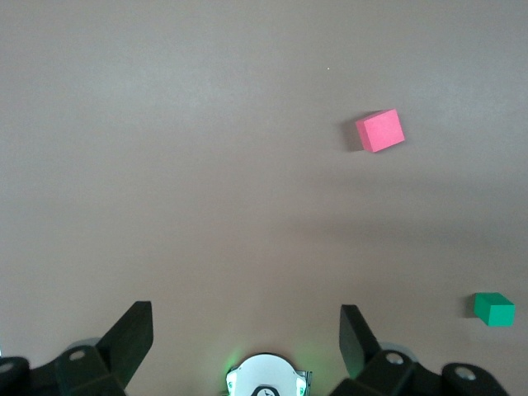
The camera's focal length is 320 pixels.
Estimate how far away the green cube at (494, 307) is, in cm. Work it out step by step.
Physical size ≈ 6.8 cm
Endpoints: (494, 293), (494, 326)
Apparent size = 326 - 293 = 33 px
Distance from the camera = focal length × physical size / apparent size = 320 × 6.8 / 33 = 65.9 cm
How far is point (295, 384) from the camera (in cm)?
74.2
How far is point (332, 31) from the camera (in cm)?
58.5
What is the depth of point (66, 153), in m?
0.66
